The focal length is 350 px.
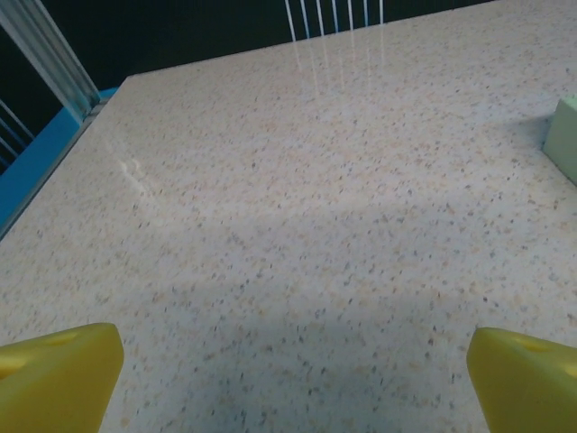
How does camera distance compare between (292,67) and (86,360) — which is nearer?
(86,360)

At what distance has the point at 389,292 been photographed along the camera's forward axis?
0.190 meters

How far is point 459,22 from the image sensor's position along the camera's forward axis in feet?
1.280

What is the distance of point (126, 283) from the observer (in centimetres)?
23.5

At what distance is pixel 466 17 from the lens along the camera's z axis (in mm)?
393

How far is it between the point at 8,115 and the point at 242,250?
388 mm

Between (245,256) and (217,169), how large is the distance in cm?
10.3

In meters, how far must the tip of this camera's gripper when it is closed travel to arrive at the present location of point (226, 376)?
0.103

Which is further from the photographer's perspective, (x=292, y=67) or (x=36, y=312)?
(x=292, y=67)

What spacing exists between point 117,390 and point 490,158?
0.271 m

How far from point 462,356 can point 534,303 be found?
4.6 cm

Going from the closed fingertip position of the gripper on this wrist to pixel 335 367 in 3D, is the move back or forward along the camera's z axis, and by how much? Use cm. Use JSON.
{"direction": "forward", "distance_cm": 7.6}

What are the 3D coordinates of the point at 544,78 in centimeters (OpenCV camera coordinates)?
(21.2, -11.4, 28.6)

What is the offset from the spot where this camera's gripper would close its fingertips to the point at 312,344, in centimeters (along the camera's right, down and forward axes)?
(1.1, 3.1, 8.6)

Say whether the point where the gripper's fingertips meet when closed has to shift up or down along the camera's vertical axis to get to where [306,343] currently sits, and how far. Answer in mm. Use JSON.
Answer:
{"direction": "down", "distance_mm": 31}

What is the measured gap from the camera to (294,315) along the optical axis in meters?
0.193

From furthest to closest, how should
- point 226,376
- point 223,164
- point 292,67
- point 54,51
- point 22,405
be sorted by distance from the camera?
point 54,51, point 292,67, point 223,164, point 226,376, point 22,405

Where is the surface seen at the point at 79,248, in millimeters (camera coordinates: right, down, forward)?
(-162, 25, 271)

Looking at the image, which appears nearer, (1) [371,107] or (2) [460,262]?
(2) [460,262]

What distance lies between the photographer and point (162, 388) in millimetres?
181

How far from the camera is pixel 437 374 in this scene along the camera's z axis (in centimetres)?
15.7

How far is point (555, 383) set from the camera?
6.3 cm

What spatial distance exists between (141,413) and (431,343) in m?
0.148

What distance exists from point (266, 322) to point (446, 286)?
0.099m

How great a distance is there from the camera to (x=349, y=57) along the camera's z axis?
390mm

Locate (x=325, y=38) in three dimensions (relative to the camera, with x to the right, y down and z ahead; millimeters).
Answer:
(47, -223, 439)

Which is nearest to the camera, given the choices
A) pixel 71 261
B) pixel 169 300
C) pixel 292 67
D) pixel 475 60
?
pixel 169 300
